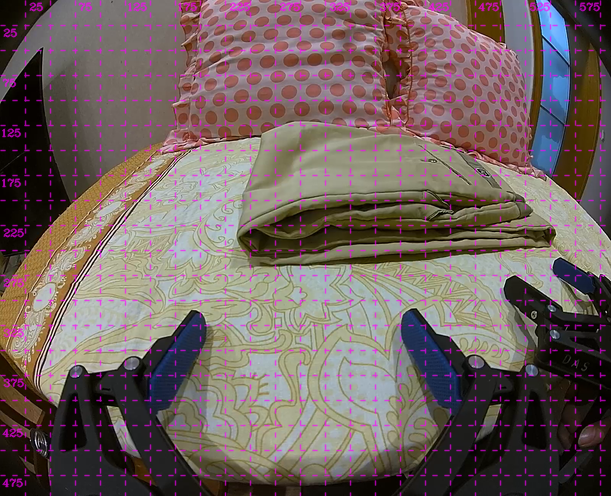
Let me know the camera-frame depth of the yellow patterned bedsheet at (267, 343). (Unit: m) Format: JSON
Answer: {"value_m": 0.109}
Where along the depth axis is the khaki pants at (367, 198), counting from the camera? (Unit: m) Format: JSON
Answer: {"value_m": 0.141}
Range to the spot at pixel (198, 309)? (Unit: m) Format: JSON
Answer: {"value_m": 0.123}
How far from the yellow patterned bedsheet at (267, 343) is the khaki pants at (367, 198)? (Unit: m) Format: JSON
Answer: {"value_m": 0.102}
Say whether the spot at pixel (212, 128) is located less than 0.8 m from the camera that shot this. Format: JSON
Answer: {"value": true}
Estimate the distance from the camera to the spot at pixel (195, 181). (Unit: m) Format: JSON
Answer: {"value_m": 0.263}
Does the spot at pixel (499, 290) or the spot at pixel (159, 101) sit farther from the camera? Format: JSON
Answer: {"value": "spot at pixel (159, 101)"}
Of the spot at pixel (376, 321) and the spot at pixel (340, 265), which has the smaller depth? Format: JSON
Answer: {"value": "spot at pixel (376, 321)"}
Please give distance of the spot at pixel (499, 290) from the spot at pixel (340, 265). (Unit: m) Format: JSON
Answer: {"value_m": 0.124}
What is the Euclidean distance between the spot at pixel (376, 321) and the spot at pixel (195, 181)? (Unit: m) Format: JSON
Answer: {"value_m": 0.260}
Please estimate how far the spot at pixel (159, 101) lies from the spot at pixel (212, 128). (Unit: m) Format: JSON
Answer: {"value_m": 0.268}
